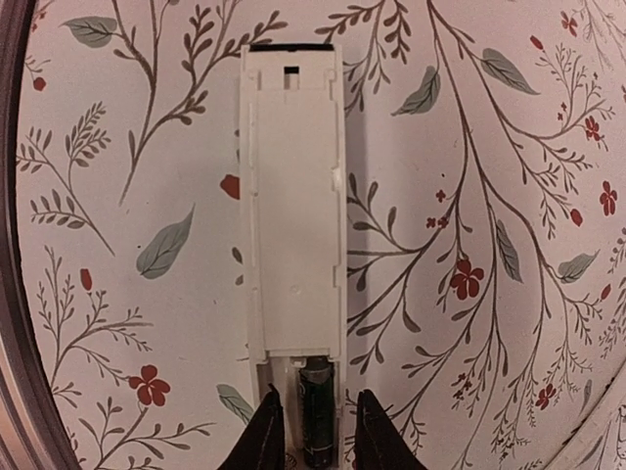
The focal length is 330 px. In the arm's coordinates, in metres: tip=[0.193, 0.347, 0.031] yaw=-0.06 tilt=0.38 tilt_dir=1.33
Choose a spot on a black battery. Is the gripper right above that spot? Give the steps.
Black battery: pixel (316, 376)
Where the gripper would land: (318, 401)
Error right in the picture ~ -0.001 m
Error up in the picture ~ 0.009 m
Picture right, in the arm's axes = (cos(yaw), sin(yaw)) = (cos(-0.06), sin(-0.06)) = (0.998, -0.060)
Picture up, in the arm's axes = (-sin(yaw), cos(yaw)) = (0.060, 0.998)
Move = error right * picture right + error up * picture up = -0.001 * (0.998, -0.060) + 0.009 * (0.060, 0.998) = (0.000, 0.009) m
Target = tip + move = (0.193, 0.347) + (0.000, 0.009) = (0.193, 0.356) m
Length of the move = sqrt(0.000**2 + 0.009**2) = 0.009 m
Lined up (within 0.02 m)? 0.009 < 0.02, so yes
